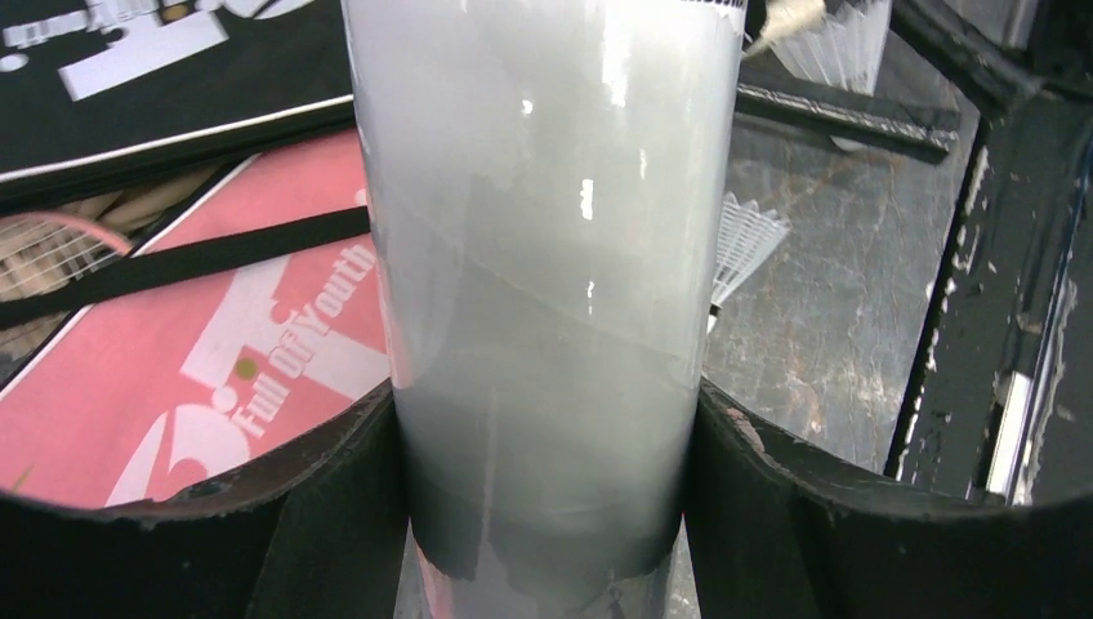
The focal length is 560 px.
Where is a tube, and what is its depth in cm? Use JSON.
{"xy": [544, 106], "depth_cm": 7.4}
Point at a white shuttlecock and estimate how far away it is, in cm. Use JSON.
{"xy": [753, 231], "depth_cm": 33.8}
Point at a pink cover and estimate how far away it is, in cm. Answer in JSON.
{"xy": [195, 370], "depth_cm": 28.8}
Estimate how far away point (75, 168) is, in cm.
28.0
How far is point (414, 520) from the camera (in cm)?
12.0
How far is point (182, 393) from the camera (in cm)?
28.7
